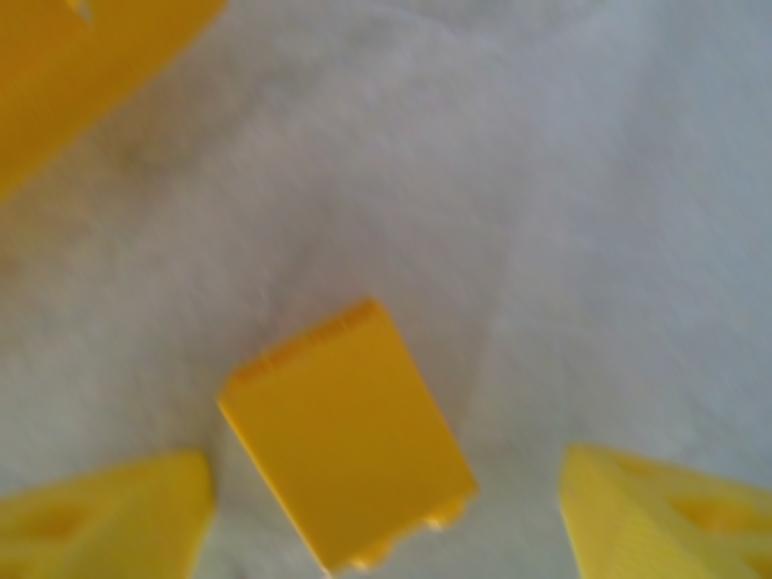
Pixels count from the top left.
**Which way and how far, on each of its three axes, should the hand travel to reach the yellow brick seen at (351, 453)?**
0.5 cm to the left / 1.3 cm up / 0.9 cm back

